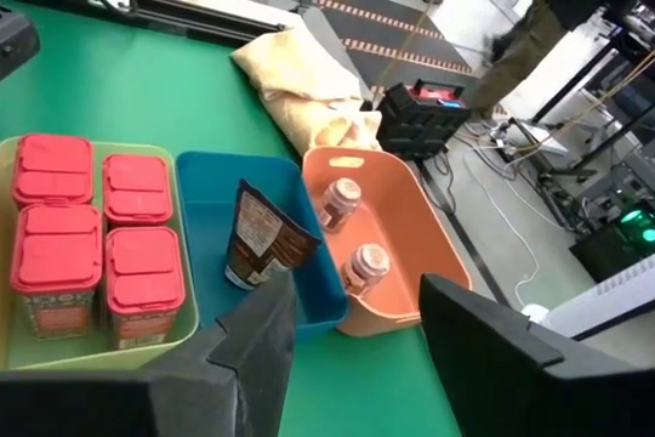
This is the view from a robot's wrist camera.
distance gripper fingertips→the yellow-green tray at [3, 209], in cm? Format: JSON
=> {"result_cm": 29.4}
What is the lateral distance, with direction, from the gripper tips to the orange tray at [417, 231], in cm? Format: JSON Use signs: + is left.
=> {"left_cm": -9.8}
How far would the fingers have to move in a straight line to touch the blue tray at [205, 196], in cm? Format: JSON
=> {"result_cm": 33.8}
